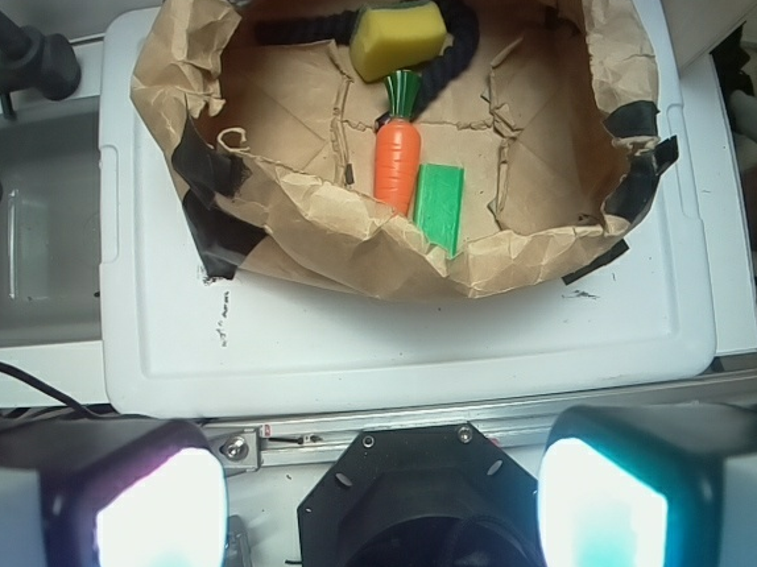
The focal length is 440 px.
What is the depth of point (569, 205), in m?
0.281
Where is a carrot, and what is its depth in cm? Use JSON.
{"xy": [397, 140], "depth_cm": 26.9}
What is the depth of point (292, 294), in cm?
29.1
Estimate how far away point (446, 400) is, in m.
0.285
